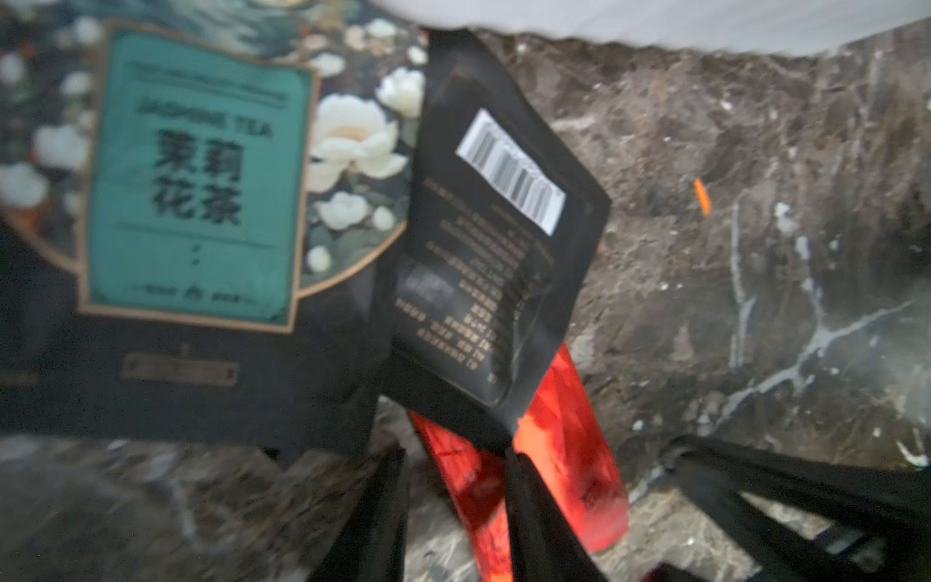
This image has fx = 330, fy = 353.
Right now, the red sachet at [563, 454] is 31 millimetres from the gripper tips.
